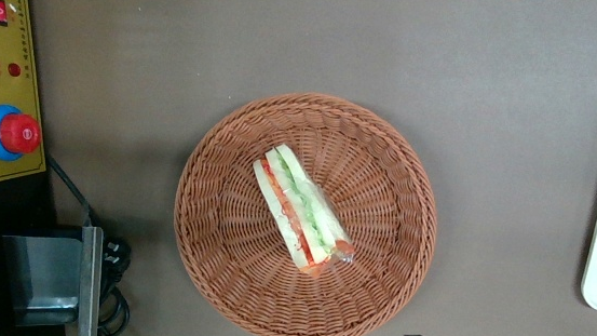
which is narrower irl: the basket seen at <368, 173> or the sandwich?
=> sandwich
Tell me the move, in the camera's own directions (left/right, up/down, forward/back), that brings the sandwich seen at <313, 234> to where the basket seen at <368, 173> is. Use cm.
=> right: 5.9, up: 6.5 and forward: 8.5
